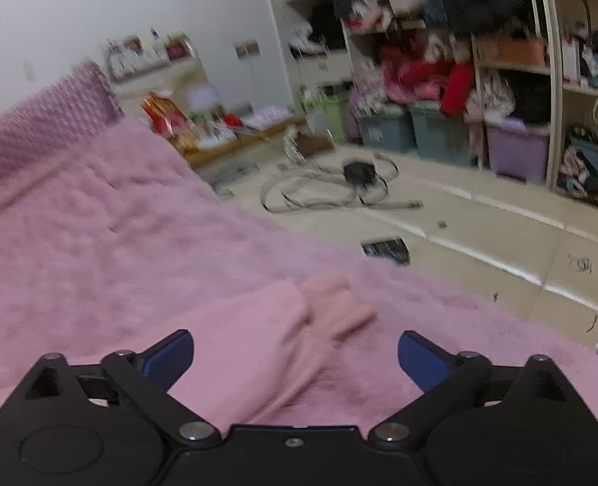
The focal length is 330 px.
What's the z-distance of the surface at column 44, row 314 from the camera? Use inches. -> 17.0 inches
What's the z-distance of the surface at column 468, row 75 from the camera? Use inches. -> 43.6 inches
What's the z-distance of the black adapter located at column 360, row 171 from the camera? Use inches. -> 24.1 inches
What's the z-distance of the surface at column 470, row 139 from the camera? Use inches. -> 50.4 inches
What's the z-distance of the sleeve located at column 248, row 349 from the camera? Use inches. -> 9.2 inches
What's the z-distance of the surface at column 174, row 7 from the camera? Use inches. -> 59.4 inches
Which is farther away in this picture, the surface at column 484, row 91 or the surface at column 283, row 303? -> the surface at column 484, row 91
